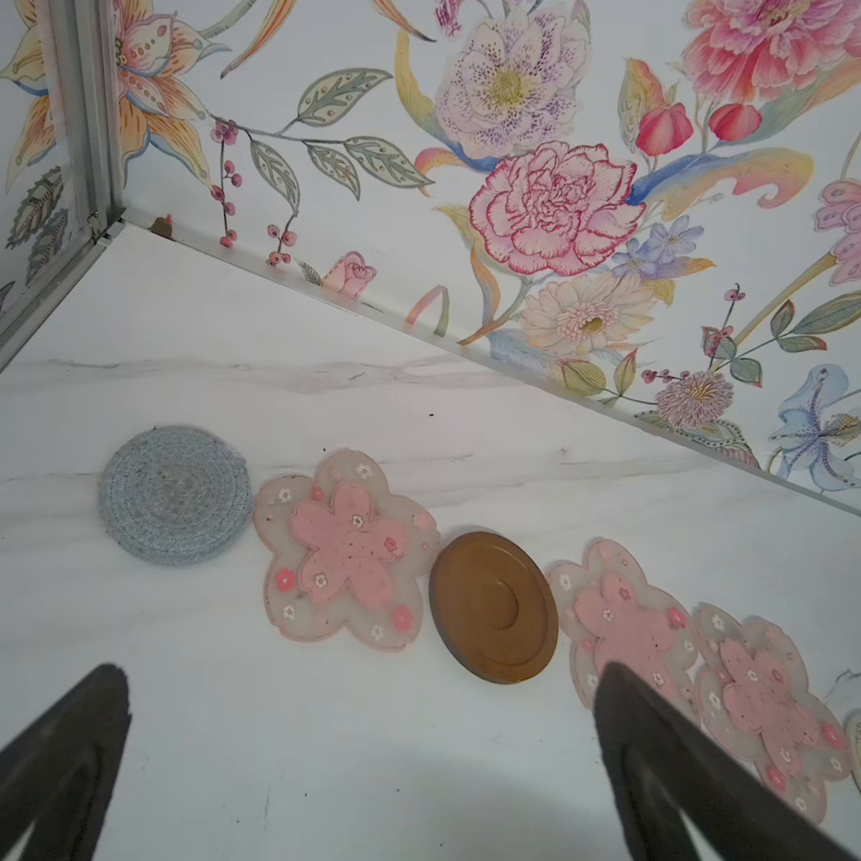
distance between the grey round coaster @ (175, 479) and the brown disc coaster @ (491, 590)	262 mm
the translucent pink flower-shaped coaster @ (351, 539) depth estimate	386 mm
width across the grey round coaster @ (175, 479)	108 mm
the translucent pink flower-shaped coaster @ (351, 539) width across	141 mm
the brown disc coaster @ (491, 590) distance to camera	391 mm
